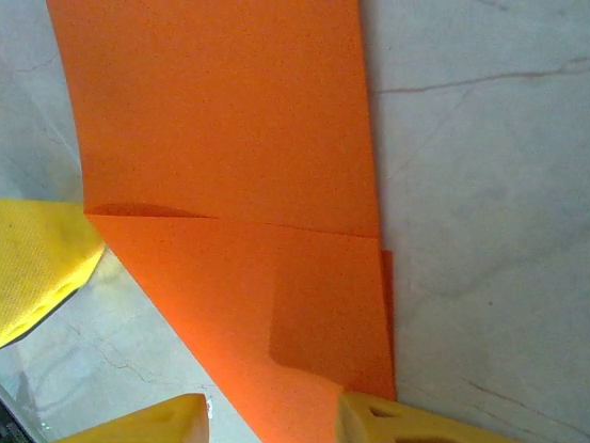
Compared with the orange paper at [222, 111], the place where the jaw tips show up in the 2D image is lower.
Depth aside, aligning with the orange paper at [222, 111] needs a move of 1.1 cm to the left and 6.1 cm up.
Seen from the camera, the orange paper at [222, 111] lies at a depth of 8.7 cm.
